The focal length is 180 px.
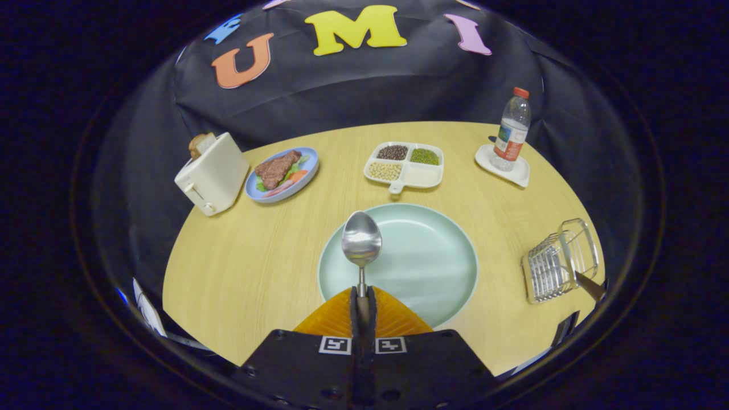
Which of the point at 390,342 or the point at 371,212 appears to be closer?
the point at 390,342

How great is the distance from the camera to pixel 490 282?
0.183 m

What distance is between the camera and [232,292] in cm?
20.3

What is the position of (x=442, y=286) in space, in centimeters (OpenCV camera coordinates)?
(8.8, 10.7, 19.2)

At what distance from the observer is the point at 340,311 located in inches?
3.91

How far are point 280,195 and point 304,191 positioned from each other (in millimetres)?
55

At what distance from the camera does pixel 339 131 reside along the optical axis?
584mm

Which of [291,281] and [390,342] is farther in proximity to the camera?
[291,281]

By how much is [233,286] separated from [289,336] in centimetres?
25.4

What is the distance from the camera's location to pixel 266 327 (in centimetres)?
16.7

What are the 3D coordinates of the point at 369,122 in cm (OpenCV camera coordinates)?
(0.0, -41.0, 67.5)

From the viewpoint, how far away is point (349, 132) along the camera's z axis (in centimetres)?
55.9

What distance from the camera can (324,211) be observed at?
314 millimetres

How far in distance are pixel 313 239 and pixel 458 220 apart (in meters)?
0.231

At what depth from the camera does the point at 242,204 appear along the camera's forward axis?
35.8 centimetres

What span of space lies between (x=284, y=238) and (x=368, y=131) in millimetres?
457

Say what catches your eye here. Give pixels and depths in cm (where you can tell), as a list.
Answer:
- fork (589, 286)
- water bottle (512, 131)
- wire cutlery holder (559, 261)
- pale green plate (421, 268): 21.5 cm

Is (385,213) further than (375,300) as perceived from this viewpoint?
Yes
